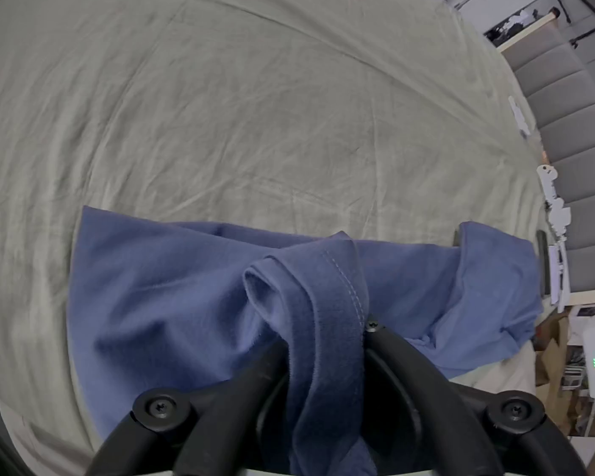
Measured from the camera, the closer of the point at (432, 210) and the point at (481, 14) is the point at (432, 210).
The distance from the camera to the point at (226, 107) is 5.8 inches.
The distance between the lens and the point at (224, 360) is 4.5 inches.
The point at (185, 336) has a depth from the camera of 4.4 inches.
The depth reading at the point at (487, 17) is 48.0 inches.
